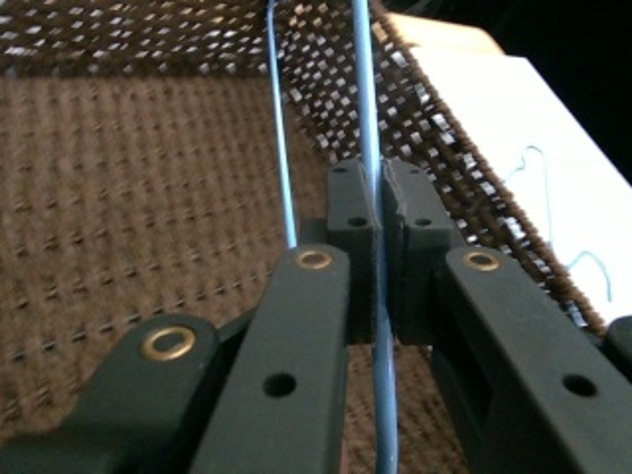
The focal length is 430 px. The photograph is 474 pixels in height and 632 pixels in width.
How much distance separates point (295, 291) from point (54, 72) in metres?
0.294

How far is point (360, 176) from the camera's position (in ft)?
0.358

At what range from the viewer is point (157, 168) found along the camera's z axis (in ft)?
0.921

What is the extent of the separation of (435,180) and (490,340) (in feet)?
0.697

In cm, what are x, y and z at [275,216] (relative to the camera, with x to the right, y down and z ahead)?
(-2.7, -1.4, 30.1)

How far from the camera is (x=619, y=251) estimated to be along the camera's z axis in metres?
0.502

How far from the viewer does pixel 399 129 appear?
0.915 ft

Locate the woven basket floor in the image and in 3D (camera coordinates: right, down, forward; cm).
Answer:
[78, 220], at (-12.9, -0.9, 24.3)

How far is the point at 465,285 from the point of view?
0.072 m

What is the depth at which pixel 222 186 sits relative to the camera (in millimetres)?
295

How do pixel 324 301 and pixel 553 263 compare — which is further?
pixel 553 263

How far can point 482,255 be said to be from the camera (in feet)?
0.261

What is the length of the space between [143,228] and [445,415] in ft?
0.722

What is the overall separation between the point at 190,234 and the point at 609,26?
4.765 feet

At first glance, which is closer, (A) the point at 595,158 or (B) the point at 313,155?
(B) the point at 313,155

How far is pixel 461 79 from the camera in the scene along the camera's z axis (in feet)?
1.830

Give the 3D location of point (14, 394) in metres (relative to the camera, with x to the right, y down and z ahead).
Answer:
(-0.128, 0.067, 0.192)

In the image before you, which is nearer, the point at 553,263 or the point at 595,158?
the point at 553,263
